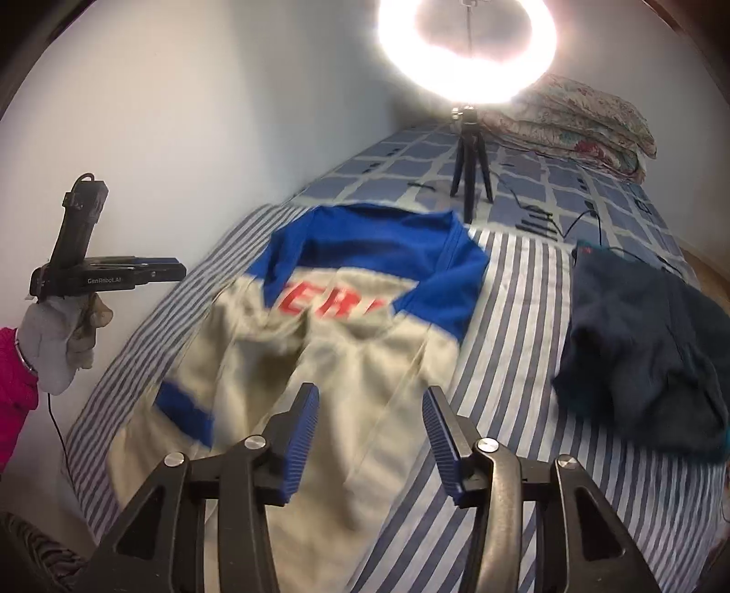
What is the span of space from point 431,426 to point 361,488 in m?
0.123

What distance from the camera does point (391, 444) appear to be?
0.663 ft

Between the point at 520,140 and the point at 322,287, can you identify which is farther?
the point at 520,140

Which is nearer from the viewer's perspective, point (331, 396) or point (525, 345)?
point (331, 396)

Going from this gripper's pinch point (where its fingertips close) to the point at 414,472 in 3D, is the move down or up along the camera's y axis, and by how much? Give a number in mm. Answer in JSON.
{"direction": "down", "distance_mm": 93}

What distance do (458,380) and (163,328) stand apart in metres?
0.433

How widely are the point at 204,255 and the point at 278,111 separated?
376 mm

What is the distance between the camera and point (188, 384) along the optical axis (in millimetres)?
267

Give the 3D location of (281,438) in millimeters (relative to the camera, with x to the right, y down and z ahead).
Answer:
(-26, 37, 76)

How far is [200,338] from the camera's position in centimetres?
30.2

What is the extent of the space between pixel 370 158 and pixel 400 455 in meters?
0.808

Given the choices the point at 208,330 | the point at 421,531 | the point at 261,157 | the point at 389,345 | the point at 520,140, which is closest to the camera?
the point at 421,531

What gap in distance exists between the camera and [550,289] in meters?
0.304

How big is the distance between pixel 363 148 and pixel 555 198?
2.088 ft

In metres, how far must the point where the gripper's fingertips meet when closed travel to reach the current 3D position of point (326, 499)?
0.123

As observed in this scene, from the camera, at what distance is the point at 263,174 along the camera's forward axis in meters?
0.562

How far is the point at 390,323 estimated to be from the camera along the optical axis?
261 mm

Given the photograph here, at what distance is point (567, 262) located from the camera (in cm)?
32.4

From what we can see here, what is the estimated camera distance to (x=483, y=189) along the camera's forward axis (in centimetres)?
52.9

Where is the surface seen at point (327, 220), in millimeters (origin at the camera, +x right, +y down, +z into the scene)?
(-60, -147, 418)

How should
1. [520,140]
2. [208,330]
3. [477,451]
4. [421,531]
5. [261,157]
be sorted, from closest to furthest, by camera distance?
[477,451] → [421,531] → [208,330] → [261,157] → [520,140]

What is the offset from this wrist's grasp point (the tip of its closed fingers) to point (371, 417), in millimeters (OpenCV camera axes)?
(3, 45, 83)

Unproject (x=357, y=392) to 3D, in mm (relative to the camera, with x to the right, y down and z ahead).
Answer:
(-7, 64, 222)

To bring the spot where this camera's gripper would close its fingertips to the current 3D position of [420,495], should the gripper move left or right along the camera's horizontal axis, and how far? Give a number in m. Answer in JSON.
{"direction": "right", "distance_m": 0.043}

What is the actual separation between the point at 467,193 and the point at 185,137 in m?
0.524

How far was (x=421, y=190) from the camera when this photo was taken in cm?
53.7

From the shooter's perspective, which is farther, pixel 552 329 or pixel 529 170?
pixel 529 170
